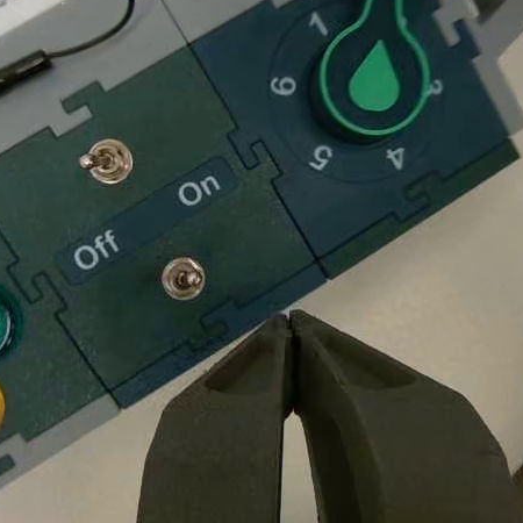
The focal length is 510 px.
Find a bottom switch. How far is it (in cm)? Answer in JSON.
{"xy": [184, 277], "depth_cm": 19.5}
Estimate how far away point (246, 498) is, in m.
0.069
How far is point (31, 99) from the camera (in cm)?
18.5
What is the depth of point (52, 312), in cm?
19.1
